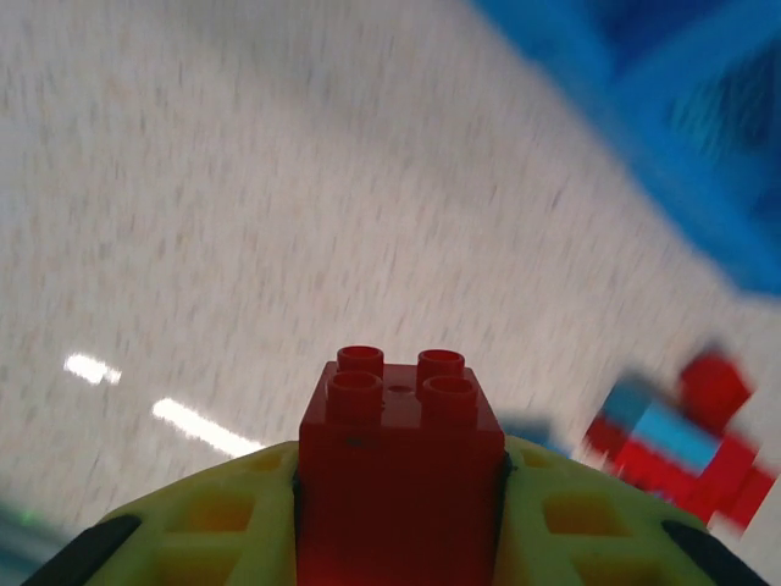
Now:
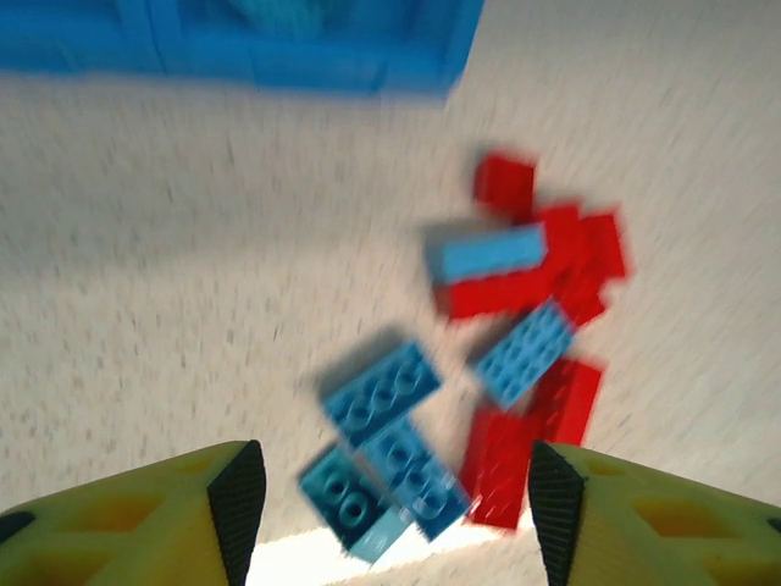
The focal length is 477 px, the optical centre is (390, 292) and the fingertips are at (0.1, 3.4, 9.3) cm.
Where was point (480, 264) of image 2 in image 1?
[656, 435]
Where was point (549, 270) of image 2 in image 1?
[699, 483]
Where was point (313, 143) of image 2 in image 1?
[614, 238]
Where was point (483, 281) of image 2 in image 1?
[652, 454]
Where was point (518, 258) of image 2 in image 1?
[683, 453]
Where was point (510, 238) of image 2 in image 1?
[695, 438]
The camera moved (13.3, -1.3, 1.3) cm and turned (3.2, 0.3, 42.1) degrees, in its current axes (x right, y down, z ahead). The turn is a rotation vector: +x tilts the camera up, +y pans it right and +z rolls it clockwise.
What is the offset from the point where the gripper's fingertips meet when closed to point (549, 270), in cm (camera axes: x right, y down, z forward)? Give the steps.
Same point in image 1: (699, 483)
Lens distortion: small
Corrected for the turn = (699, 483) rotated by (-3.2, -0.3, -42.1) degrees = (756, 251)
Shift in x = 756 − 549 = 207 px
Pixels from centre = 756 − 390 = 366 px
Depth = (focal length × move right − pixels from centre × move ahead) / shift = (477 × 13.3 − 366 × 1.3) / 207 = (6344.1 − 475.8) / 207 = 5868.3 / 207 = 28.3 cm
Right of the camera = (x − centre x) × depth / focal length = (549 − 390) × 28.3 / 477 = 9.4 cm
Down from the camera = (y − centre y) × depth / focal length = (270 − 292) × 28.3 / 477 = -1.3 cm
From the fingertips = (right, down, depth) − fingertips = (9.4, -1.3, 28.3) − (0.1, 3.4, 9.3) = (9.3, -4.7, 19.0) cm
If I closed now, would that point be between the fingertips? no
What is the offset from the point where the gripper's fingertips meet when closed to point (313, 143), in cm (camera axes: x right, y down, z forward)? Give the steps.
Same point in image 1: (614, 238)
Lens distortion: small
Corrected for the turn = (614, 238) rotated by (-3.2, -0.3, -42.1) degrees = (525, 130)
Shift in x = 525 − 313 = 212 px
Pixels from centre = 525 − 390 = 135 px
Depth = (focal length × move right − pixels from centre × move ahead) / shift = (477 × 13.3 − 135 × 1.3) / 212 = (6344.1 − 175.5) / 212 = 6168.6 / 212 = 29.1 cm
Right of the camera = (x − centre x) × depth / focal length = (313 − 390) × 29.1 / 477 = -4.7 cm
Down from the camera = (y − centre y) × depth / focal length = (143 − 292) × 29.1 / 477 = -9.1 cm
From the fingertips = (right, down, depth) − fingertips = (-4.7, -9.1, 29.1) − (0.1, 3.4, 9.3) = (-4.8, -12.5, 19.8) cm
If I closed now, would that point be between the fingertips? no
